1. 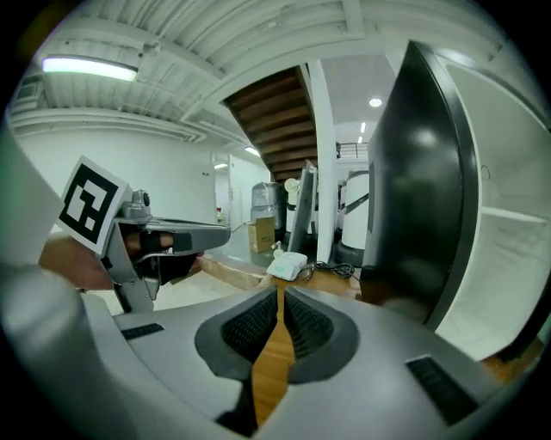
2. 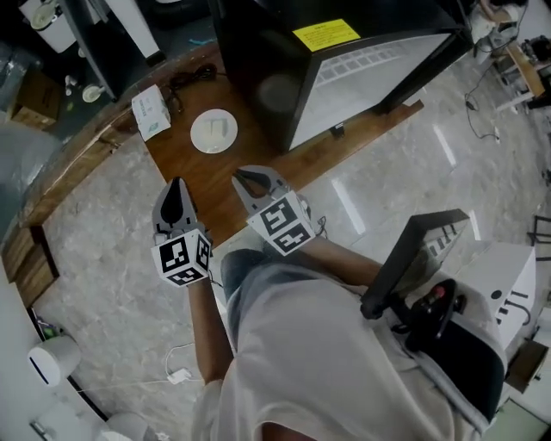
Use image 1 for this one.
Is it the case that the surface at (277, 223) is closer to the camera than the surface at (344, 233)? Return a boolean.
False
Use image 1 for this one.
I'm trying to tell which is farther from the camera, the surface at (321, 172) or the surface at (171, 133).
The surface at (171, 133).
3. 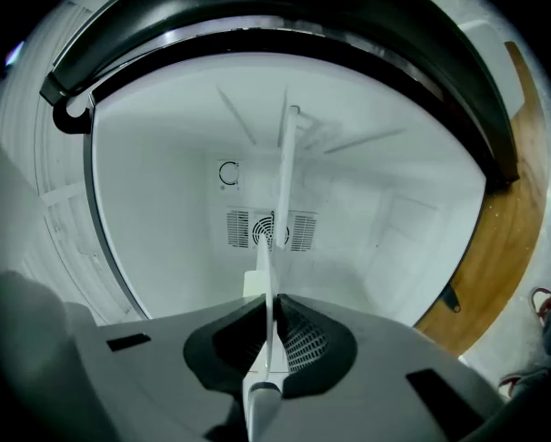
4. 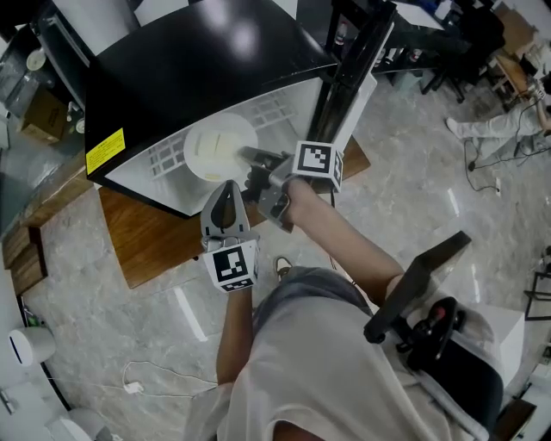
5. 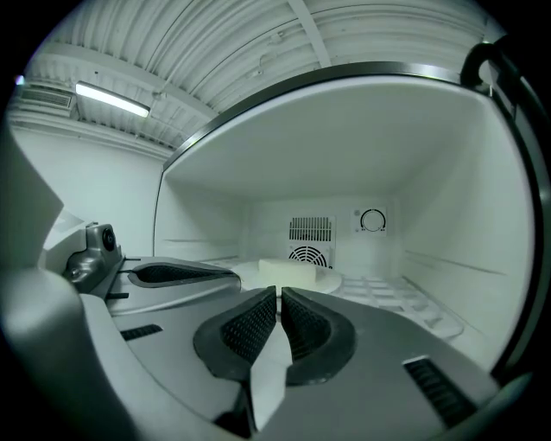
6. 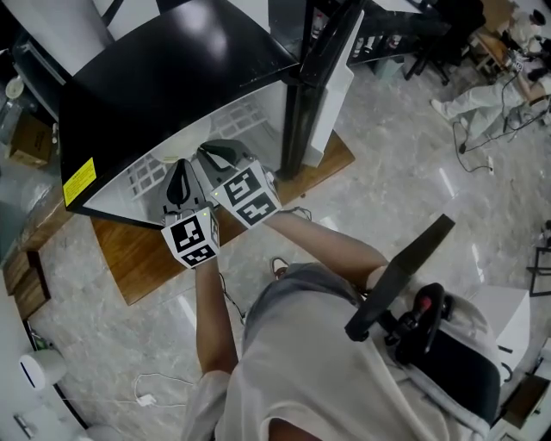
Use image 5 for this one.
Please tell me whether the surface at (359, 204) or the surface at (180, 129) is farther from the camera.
The surface at (180, 129).
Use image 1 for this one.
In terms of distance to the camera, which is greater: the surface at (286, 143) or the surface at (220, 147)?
The surface at (220, 147).
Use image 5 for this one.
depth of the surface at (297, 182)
0.21 m.
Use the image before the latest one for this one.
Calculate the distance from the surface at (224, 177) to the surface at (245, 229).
0.18 m.
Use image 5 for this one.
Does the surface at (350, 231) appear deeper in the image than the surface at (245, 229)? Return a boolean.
False
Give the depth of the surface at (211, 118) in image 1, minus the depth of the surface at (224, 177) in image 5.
1.88 m.
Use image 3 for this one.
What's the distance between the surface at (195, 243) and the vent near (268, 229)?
0.16 m.
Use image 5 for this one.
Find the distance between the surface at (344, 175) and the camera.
0.16 m.
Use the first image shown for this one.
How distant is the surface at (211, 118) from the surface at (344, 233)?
3.17 m.
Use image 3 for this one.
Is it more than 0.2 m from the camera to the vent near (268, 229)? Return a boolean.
True
